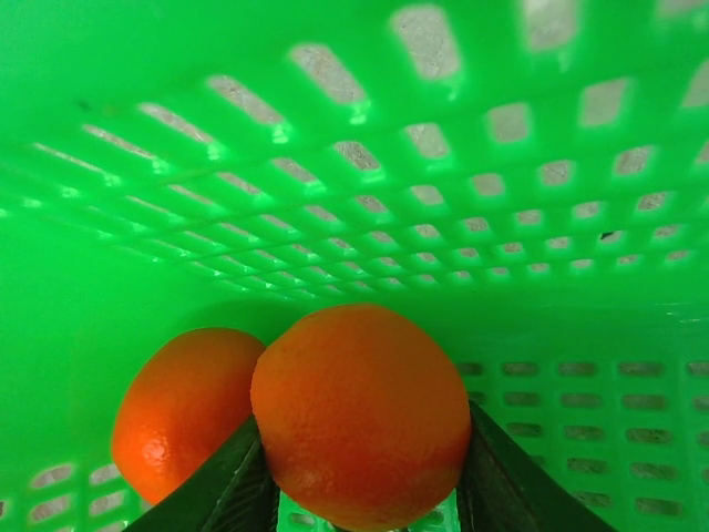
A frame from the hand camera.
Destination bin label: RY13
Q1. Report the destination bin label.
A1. The destination bin label is RY13.

Q2. Are the camera and the point at column 164, row 501 separated by more than 1 inch? Reply YES or NO.
A2. YES

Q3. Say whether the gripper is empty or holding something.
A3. The gripper is holding something.

Q4. Let me know the depth of the point at column 443, row 473. Use inches.
A4. approximately 3.1 inches

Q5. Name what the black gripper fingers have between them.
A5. A round orange fruit is between the black gripper fingers.

Q6. How far does the camera sit from the orange at column 360, row 416 in inches?
A6. approximately 3.0 inches

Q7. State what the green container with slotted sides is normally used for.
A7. It is normally used for holding, storing or carrying items.

Q8. How far away from the viewer does the point at column 369, row 476 sit in inches?
A8. approximately 2.9 inches

